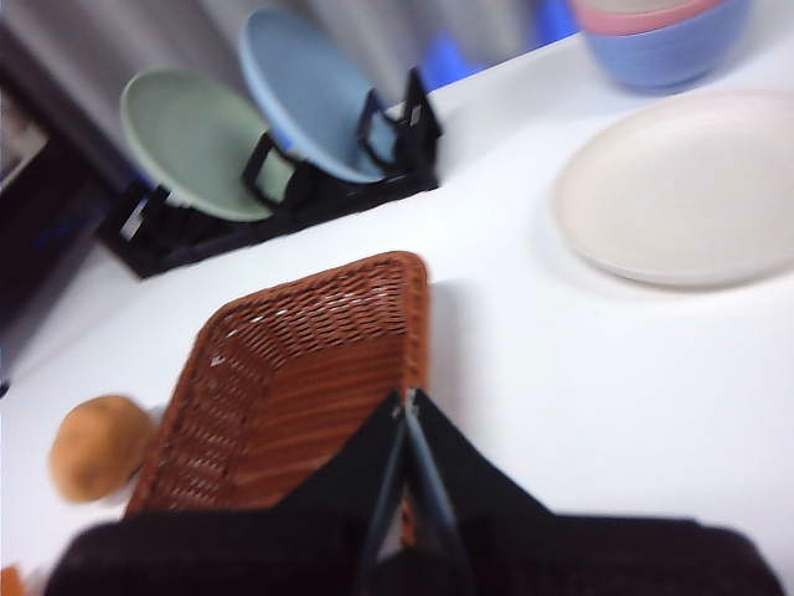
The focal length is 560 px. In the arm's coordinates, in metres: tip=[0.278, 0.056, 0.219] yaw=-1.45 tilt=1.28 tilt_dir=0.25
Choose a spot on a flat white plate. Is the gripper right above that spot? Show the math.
Flat white plate: pixel (678, 188)
Where the gripper would land: below the picture
Error right in the picture ≈ 0.153 m
Error up in the picture ≈ 0.296 m
Picture right, in the arm's axes = (cos(yaw), sin(yaw)) = (cos(-1.45), sin(-1.45)) = (0.121, -0.993)
Picture up, in the arm's axes = (-sin(yaw), cos(yaw)) = (0.993, 0.121)
Move = error right · picture right + error up · picture up = 0.153 · (0.121, -0.993) + 0.296 · (0.993, 0.121) = (0.312, -0.116) m
New position = tip + move = (0.278, 0.056) + (0.312, -0.116) = (0.590, -0.060) m
Distance to move = √(0.312² + (-0.116)²) = 0.333 m
Lined up (within 0.02 m)? 0.333 ≥ 0.02, so no
